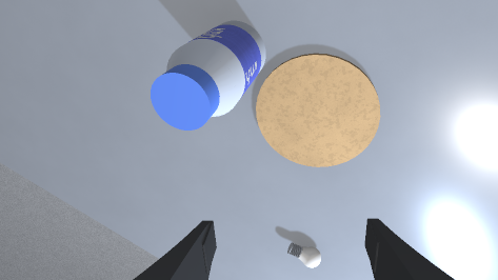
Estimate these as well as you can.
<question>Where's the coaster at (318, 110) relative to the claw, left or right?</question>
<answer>Right</answer>
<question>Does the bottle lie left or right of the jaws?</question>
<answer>Left</answer>
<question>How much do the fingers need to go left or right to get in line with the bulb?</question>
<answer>Right: 1.7 cm</answer>
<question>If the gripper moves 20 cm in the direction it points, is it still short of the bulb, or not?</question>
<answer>No</answer>
